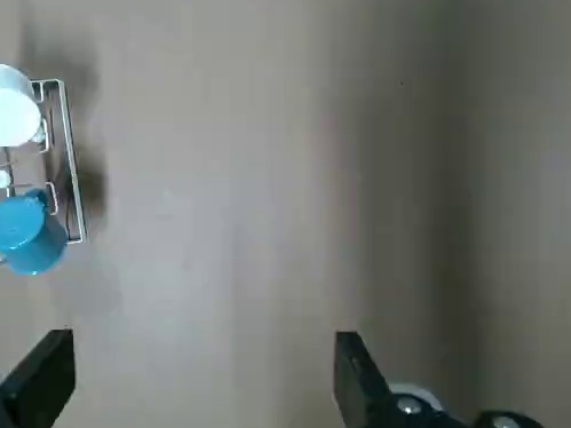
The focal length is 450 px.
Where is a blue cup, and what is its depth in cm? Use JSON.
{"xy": [29, 236], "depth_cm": 47.5}
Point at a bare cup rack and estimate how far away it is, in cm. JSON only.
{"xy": [47, 89], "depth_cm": 61.0}
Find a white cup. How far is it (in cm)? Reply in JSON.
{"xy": [1, 107], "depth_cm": 45.2}
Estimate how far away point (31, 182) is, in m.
0.631
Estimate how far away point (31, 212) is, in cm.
48.5
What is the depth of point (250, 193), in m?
0.615
